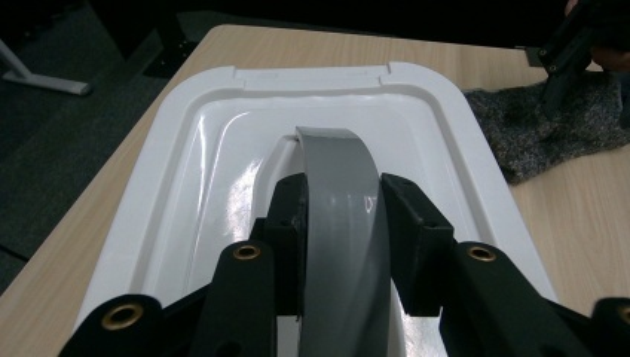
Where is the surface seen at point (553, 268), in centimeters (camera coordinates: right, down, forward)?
(21.4, 8.1, 28.8)

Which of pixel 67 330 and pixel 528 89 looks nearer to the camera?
pixel 67 330

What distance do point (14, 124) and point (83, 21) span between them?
903 mm

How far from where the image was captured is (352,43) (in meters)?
0.507

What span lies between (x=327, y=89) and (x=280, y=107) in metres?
0.028

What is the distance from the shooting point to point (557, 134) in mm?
342

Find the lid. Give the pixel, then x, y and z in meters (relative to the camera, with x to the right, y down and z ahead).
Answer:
(214, 149), at (-0.053, -0.015, 0.169)

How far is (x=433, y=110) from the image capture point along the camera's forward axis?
0.175 metres

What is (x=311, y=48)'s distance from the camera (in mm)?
506

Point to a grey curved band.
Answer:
(338, 179)

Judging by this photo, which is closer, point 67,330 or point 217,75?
point 217,75

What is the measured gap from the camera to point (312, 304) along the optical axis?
0.079 m

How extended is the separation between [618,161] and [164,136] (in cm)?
45.1

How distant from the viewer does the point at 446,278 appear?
0.237ft

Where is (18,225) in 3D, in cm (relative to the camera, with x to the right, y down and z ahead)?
(-106.6, 16.8, 115.1)

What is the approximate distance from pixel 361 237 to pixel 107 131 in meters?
1.616

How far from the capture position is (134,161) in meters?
0.390

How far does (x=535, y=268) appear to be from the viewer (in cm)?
10.2

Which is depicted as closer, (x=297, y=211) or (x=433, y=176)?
(x=297, y=211)
